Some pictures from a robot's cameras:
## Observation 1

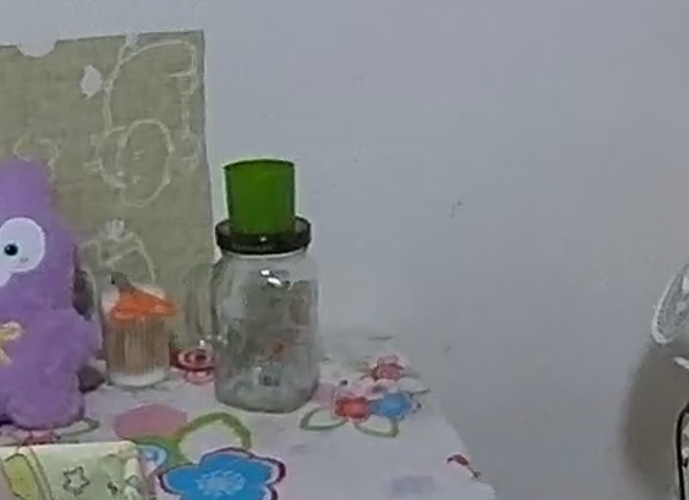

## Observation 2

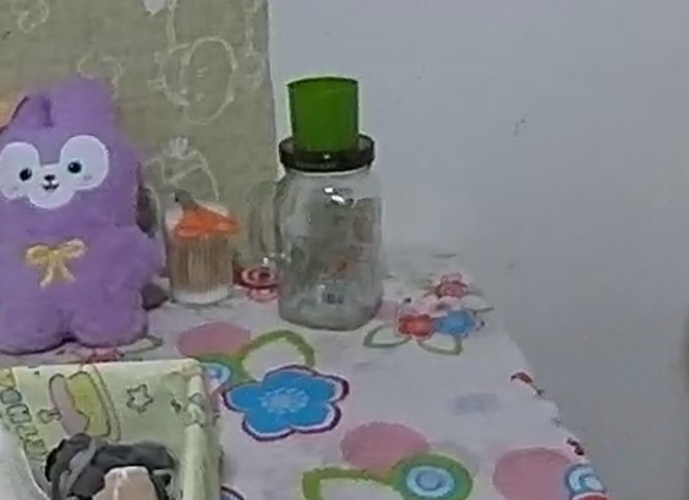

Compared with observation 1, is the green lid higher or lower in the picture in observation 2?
higher
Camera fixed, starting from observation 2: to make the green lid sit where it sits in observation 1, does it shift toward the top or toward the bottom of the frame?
toward the bottom
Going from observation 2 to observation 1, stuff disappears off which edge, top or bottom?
bottom
